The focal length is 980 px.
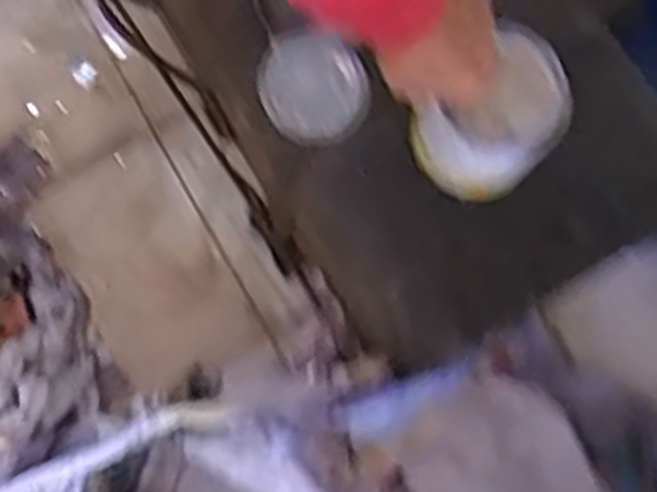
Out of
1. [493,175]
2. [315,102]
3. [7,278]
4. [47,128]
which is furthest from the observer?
[47,128]

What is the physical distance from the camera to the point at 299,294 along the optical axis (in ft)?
3.860

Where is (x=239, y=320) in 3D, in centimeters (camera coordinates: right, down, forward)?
(-10.7, 8.8, 118.1)

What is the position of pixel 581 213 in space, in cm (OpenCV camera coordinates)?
(21.7, -2.9, 86.3)

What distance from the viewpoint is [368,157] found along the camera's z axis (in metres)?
0.850

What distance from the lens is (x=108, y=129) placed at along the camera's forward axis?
1.236 m

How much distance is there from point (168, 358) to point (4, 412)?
0.214m

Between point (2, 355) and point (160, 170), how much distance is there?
0.997 feet

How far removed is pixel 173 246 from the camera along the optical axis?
1196 millimetres

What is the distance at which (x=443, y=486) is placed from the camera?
1.029 m

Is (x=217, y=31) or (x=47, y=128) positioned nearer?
(x=217, y=31)

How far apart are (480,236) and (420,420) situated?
299 mm

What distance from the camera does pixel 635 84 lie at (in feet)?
2.936

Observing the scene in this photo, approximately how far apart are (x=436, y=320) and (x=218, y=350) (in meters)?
0.417

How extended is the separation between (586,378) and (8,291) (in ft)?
2.239

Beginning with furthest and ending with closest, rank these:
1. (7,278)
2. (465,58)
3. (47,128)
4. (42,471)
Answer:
(47,128), (7,278), (42,471), (465,58)

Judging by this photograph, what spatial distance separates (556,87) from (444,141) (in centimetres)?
9.1

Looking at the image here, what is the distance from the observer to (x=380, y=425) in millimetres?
964

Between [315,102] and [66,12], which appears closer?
[315,102]

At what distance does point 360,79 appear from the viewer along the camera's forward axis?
839 mm

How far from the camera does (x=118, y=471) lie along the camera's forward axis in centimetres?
112.9

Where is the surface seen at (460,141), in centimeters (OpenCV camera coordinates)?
(9.9, -7.9, 74.3)

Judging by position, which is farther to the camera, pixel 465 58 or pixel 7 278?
pixel 7 278
